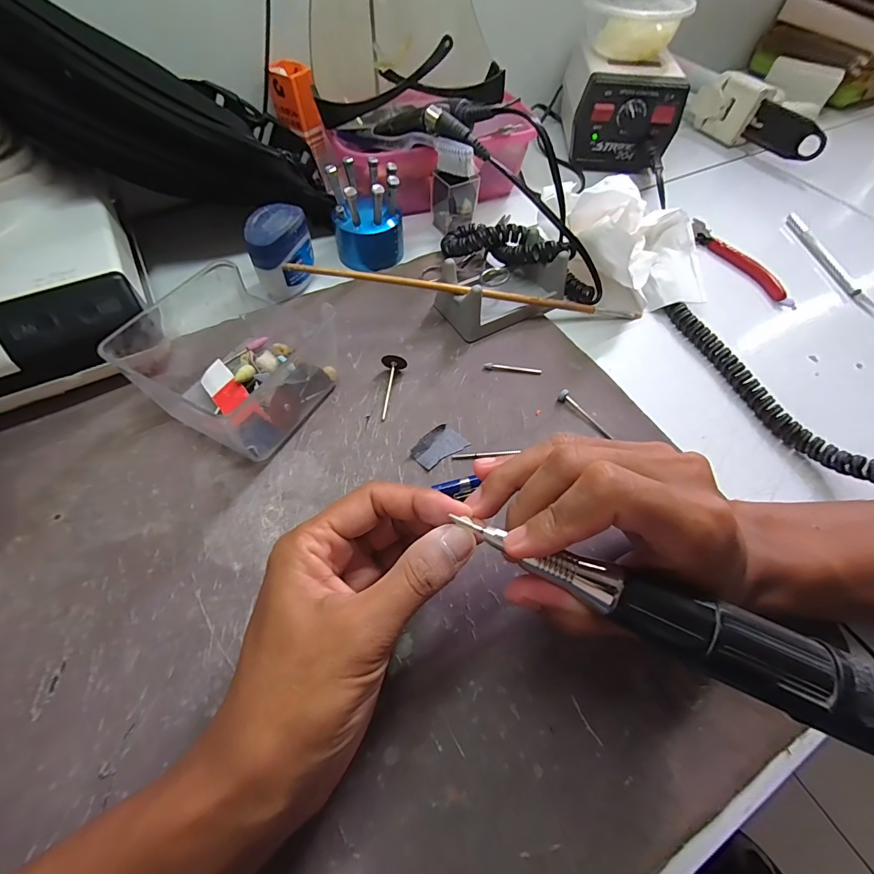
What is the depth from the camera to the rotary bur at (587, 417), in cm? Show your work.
Opposite edges: (560, 390), (608, 439)
Real span across the line of sight ≈ 4.7 cm
Span in pixels = √((608 - 560)² + (439 - 390)²) = 69 px
Focal length ≈ 420 px
Distance from the camera = focal length × real span / span in pixels = 420 × 4.7 / 69 = 28.6 cm
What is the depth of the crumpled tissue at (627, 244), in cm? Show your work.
Opposite edges: (627, 175), (627, 313)
Real span across the line of sight ≈ 11.3 cm
Span in pixels = 313 - 175 = 138 px
Distance from the camera = focal length × real span / span in pixels = 420 × 11.3 / 138 = 34.4 cm
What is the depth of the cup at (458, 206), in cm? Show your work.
Opposite edges: (443, 172), (443, 235)
Real span across the line of sight ≈ 5.8 cm
Span in pixels = 235 - 172 = 63 px
Distance from the camera = focal length × real span / span in pixels = 420 × 5.8 / 63 = 38.7 cm
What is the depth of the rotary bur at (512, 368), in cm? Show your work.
Opposite edges: (483, 366), (541, 371)
Real span across the line of sight ≈ 4.3 cm
Span in pixels = √((541 - 483)² + (371 - 366)²) = 58 px
Distance from the camera = focal length × real span / span in pixels = 420 × 4.3 / 58 = 31.1 cm
